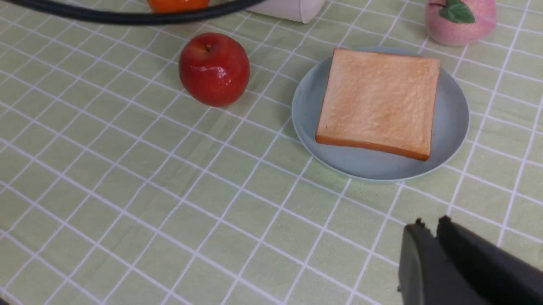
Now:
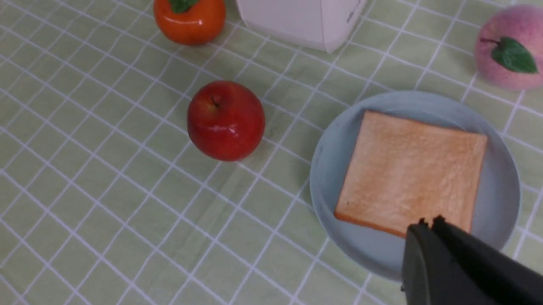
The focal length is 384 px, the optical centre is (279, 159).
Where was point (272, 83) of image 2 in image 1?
[253, 49]
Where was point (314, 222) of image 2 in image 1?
[296, 150]
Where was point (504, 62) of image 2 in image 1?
[449, 16]
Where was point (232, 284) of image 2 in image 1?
[223, 204]
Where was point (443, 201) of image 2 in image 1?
[407, 115]
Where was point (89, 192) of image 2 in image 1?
[78, 140]
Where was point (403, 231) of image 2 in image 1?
[375, 139]
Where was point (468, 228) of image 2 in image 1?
[430, 135]
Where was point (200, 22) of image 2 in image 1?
[186, 0]
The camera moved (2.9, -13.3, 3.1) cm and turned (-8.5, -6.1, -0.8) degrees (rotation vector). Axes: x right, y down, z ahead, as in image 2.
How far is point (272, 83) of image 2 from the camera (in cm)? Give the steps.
In image 1: (253, 49)
Lens distortion: small
Without the rotation = (253, 49) rotated by (8.5, 6.1, 0.8) degrees = (296, -16)
Parallax in y = -16 - 83 = -99 px
Pixels from centre = -16 - 159 = -175 px
Depth = (focal length × move down - pixels from centre × move ahead) / parallax = (384 × (-13.3) - (-175) × 3.1) / (-99) = (-5107.2 - (-542.5)) / (-99) = -4564.7 / (-99) = 46.1 cm
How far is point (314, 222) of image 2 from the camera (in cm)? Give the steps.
In image 1: (296, 150)
Lens distortion: small
Without the rotation = (296, 150) rotated by (8.5, 6.1, 0.8) degrees = (338, 92)
Parallax in y = 92 - 222 = -130 px
Pixels from centre = 92 - 159 = -67 px
Depth = (focal length × move down - pixels from centre × move ahead) / parallax = (384 × (-13.3) - (-67) × 3.1) / (-130) = (-5107.2 - (-207.7)) / (-130) = -4899.5 / (-130) = 37.7 cm
